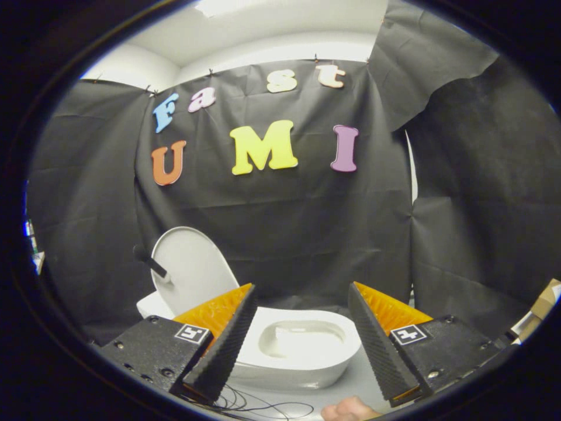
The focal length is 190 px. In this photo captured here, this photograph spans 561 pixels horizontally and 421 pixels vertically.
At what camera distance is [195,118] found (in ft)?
3.685

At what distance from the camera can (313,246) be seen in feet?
3.557

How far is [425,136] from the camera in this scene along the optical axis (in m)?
0.596

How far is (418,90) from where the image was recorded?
17.89 inches

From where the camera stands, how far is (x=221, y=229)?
1.153m

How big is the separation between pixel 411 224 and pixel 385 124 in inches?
26.03

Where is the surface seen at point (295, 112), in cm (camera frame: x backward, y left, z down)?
(-97.9, -6.7, -67.0)

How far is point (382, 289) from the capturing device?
933mm

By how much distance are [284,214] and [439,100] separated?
1024 mm

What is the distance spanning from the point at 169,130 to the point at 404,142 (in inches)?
64.06

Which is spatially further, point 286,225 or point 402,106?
point 286,225

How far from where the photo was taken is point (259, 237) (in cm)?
111.8

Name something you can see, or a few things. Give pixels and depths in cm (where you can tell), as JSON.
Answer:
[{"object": "toilet lid", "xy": [193, 269]}, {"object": "black cloth wall", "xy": [307, 222], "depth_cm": 107.0}]

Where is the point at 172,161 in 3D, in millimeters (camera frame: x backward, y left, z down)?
(-1174, 807, -410)

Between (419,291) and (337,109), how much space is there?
1263 mm

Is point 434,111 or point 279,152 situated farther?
point 279,152

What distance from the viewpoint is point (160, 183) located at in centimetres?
119.8
